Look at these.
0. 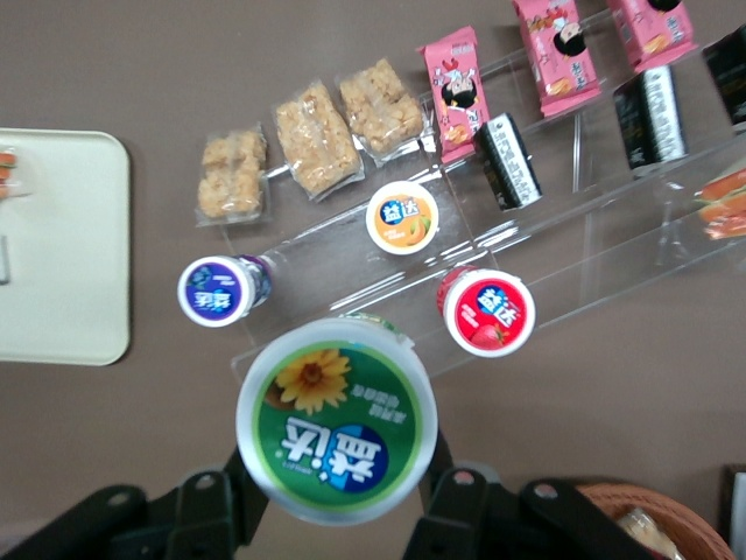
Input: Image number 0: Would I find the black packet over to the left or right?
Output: right
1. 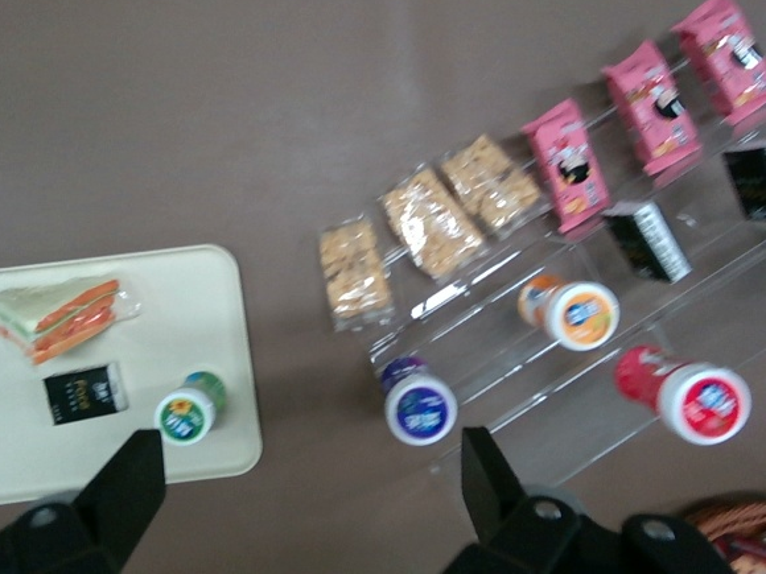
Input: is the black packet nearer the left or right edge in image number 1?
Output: left
